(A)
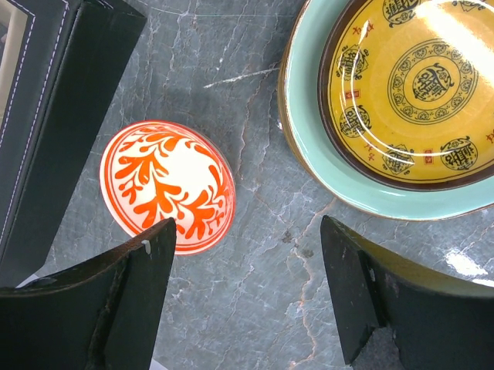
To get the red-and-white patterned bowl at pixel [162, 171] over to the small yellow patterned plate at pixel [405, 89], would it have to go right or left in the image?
Right.
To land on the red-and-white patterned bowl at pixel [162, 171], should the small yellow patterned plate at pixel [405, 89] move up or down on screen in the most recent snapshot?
Down.
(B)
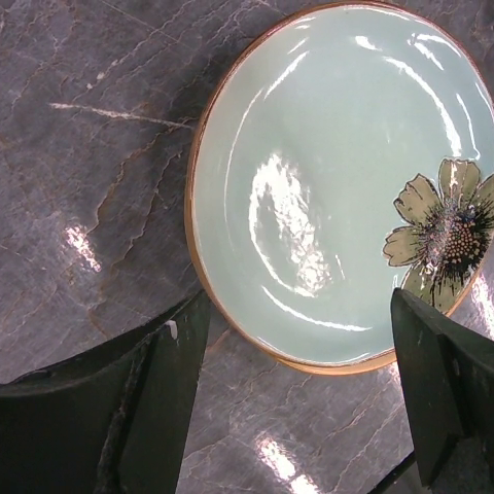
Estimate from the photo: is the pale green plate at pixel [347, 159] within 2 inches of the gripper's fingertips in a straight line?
No.
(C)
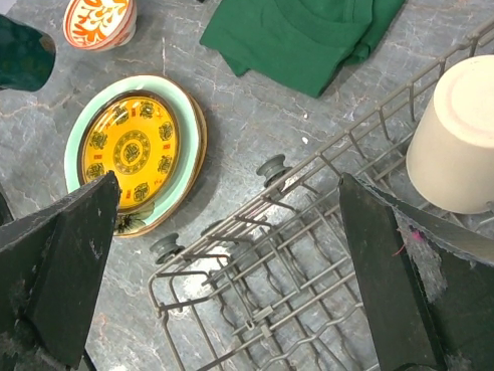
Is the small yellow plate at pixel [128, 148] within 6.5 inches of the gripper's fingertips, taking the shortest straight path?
No.
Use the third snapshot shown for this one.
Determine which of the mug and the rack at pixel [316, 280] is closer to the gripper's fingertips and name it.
The rack.
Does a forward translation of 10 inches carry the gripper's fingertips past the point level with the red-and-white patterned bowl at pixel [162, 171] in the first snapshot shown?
Yes.
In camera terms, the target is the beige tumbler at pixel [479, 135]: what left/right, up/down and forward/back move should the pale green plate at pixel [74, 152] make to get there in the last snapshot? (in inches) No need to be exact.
Right 14 inches, then up 1 inch, then back 11 inches.
